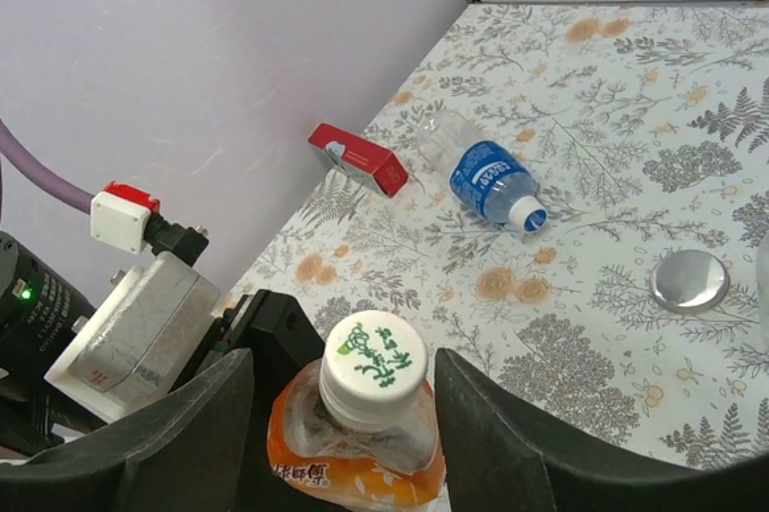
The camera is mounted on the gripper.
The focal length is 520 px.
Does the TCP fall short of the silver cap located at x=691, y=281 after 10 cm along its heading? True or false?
true
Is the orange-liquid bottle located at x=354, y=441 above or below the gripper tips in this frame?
below
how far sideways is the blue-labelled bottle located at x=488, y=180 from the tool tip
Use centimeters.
14.0 cm right
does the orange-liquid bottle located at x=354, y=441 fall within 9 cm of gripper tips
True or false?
true
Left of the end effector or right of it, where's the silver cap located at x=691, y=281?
right
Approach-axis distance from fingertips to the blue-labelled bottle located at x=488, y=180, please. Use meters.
about 0.336 m
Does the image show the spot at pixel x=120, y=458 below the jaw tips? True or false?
true
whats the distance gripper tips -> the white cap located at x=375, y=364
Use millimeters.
about 11 mm
